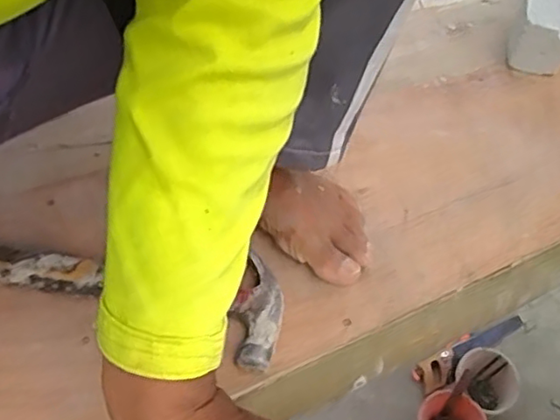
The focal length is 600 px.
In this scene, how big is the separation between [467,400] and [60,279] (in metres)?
2.04

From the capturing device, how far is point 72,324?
0.50m

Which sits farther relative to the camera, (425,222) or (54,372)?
(425,222)

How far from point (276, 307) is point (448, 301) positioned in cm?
14.3

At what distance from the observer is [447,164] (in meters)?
0.58

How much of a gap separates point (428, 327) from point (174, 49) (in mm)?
324

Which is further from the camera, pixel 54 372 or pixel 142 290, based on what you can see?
pixel 54 372

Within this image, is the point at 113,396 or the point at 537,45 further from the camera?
the point at 537,45

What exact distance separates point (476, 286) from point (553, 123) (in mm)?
251

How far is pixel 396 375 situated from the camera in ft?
7.74

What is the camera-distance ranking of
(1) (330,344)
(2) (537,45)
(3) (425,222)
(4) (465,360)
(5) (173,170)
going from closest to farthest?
(5) (173,170) < (1) (330,344) < (3) (425,222) < (2) (537,45) < (4) (465,360)

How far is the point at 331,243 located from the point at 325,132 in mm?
106

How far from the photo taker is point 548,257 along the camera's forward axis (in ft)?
1.68

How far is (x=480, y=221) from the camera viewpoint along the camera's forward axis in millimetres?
524

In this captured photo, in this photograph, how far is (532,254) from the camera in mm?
505

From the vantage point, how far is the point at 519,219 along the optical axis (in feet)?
1.71

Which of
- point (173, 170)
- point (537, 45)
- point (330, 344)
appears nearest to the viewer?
point (173, 170)

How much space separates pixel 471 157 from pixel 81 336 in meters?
0.38

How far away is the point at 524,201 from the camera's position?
53.4cm

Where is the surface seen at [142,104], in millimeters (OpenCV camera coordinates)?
(-60, -47, 277)

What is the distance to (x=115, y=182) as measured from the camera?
0.29 meters

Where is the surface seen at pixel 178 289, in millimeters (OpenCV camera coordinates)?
(-43, 34, 269)

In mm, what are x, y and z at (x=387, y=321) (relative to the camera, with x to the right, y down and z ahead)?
(87, 90, 480)
